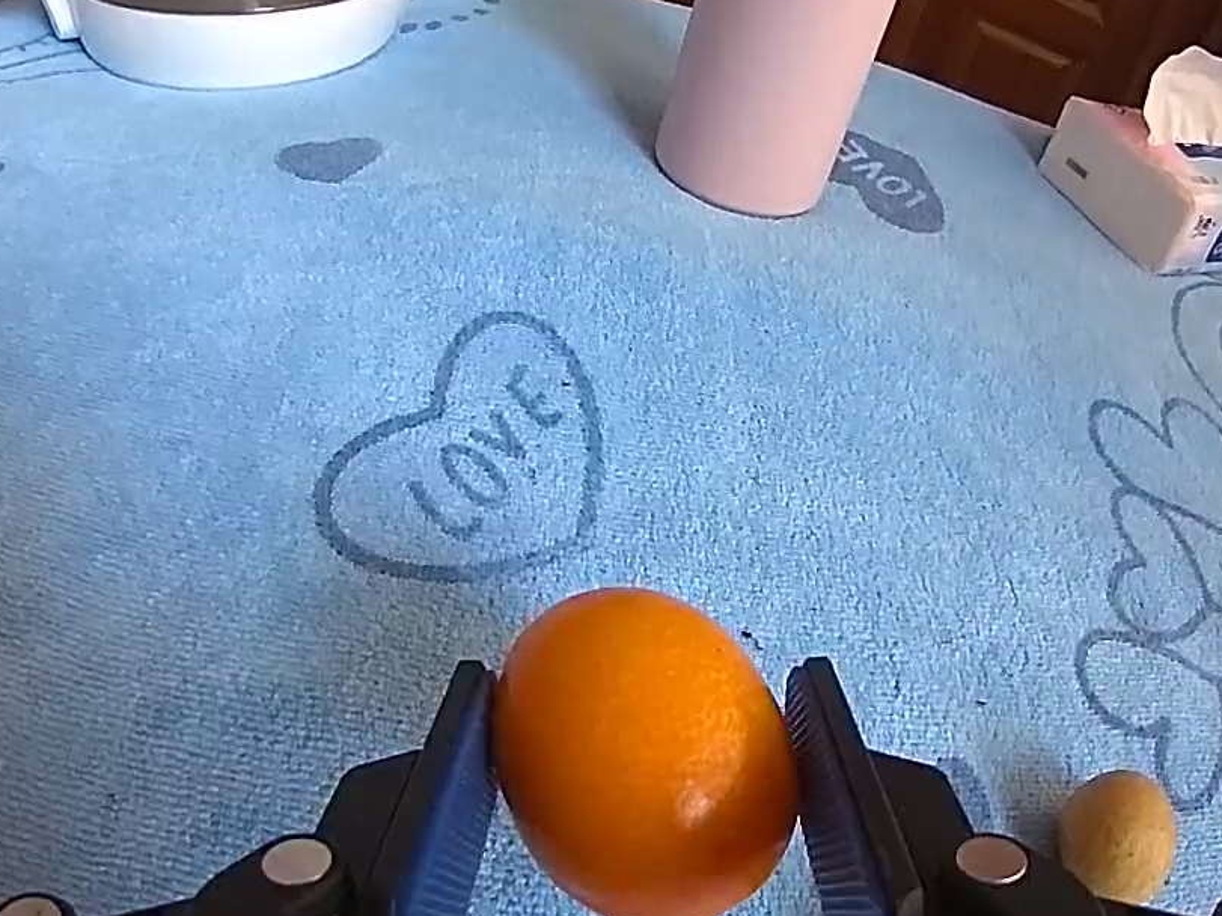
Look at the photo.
Is the claim 'the orange at (639,734) is nearer the camera than the tissue pack at (1200,204)' false?
[a] yes
[b] no
b
Which vertical edge of the frame is not the closest one to the tissue pack at (1200,204), left or right?
[a] right
[b] left
b
To switch this shot from landscape to portrait, suppose you rotate it a quarter turn to the right, clockwise. Would the orange at (639,734) then sit below or above the tissue pack at (1200,204)?
[a] below
[b] above
b
Suppose the image is mirrored top-to-bottom; is the orange at (639,734) then positioned higher in it than the tissue pack at (1200,204)?
[a] yes
[b] no
a
If you convert top-origin pixel y to y-up coordinates using y' = height - y, which has the smaller y', the tissue pack at (1200,204) or the orange at (639,734)?
[a] the tissue pack
[b] the orange
b
